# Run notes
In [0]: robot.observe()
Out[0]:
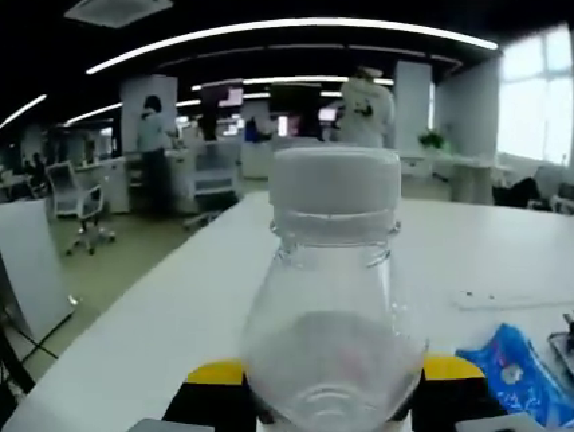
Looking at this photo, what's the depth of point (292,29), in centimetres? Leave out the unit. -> 419
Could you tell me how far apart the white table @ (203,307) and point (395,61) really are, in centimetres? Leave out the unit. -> 583
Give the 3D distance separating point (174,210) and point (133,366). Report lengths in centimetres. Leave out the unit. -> 307
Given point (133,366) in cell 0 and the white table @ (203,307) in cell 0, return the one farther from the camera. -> white table @ (203,307) in cell 0
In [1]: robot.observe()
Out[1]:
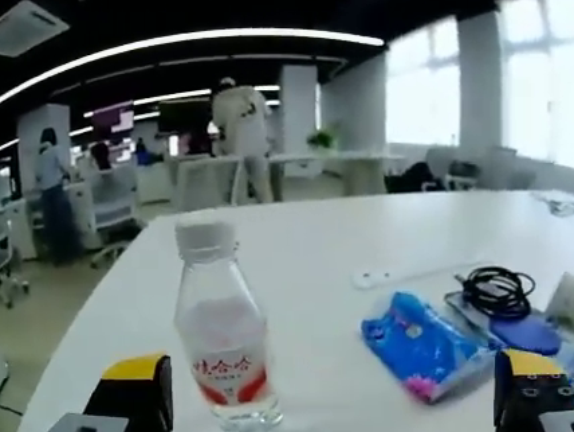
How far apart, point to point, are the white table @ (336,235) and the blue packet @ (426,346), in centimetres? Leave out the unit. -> 40
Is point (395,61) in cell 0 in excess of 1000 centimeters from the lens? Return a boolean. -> False
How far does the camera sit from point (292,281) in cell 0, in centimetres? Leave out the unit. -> 7
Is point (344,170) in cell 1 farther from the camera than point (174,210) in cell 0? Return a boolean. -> True
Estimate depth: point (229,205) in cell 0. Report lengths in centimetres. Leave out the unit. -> 277
